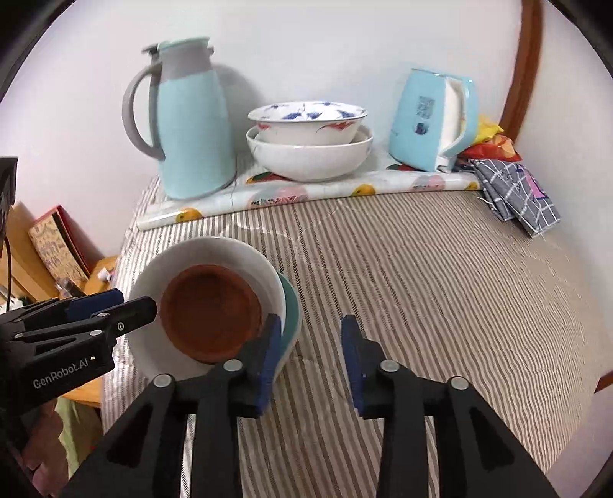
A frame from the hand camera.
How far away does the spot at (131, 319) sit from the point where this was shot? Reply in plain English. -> Maybe 0.110 metres.
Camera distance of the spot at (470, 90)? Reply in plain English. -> Roughly 0.231 metres from the viewpoint.
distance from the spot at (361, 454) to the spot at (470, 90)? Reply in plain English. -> Around 0.482 metres.
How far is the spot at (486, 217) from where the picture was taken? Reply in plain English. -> Roughly 0.339 metres from the viewpoint.
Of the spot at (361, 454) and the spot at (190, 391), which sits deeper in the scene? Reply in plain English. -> My answer is the spot at (361, 454).
